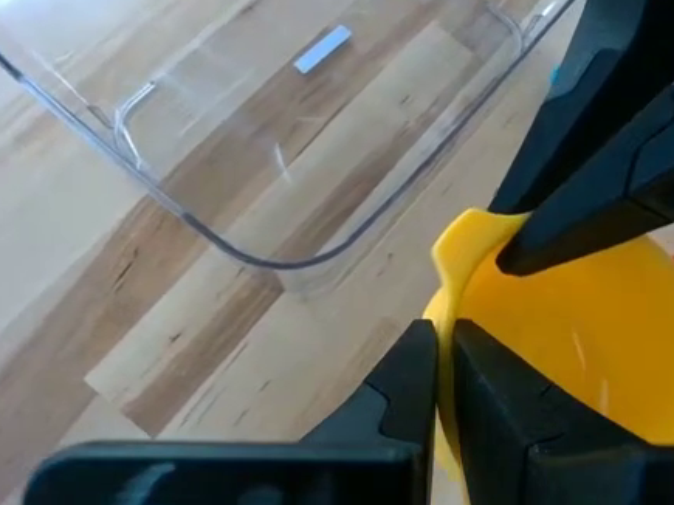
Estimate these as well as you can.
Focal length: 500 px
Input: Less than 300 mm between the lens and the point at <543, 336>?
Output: yes
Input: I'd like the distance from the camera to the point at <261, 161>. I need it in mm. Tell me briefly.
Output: It's roughly 282 mm from the lens.
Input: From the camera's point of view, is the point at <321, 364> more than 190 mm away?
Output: yes
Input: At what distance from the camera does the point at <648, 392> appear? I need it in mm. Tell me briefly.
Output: The depth is 116 mm.
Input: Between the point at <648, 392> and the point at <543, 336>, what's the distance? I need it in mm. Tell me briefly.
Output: About 30 mm apart.
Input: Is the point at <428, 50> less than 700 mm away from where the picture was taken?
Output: yes
